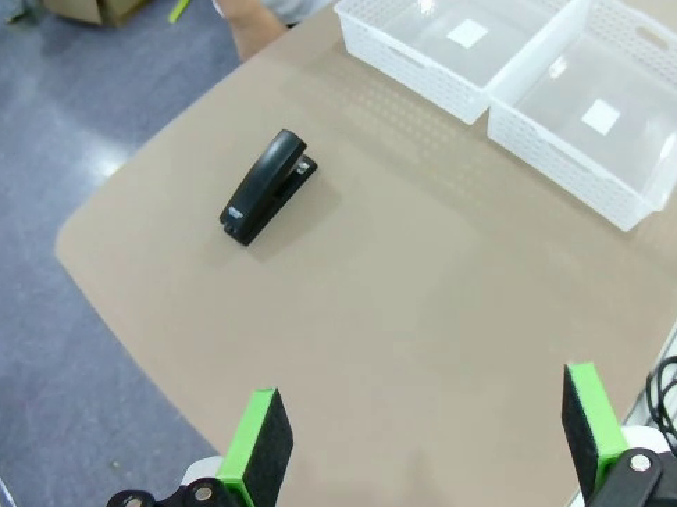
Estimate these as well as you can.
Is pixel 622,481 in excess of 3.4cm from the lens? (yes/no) yes
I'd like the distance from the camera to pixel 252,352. 47cm
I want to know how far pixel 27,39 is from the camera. 213cm
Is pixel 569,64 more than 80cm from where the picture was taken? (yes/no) no
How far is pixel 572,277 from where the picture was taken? 48cm
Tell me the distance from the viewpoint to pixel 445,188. 53cm
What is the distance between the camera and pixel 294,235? 52cm
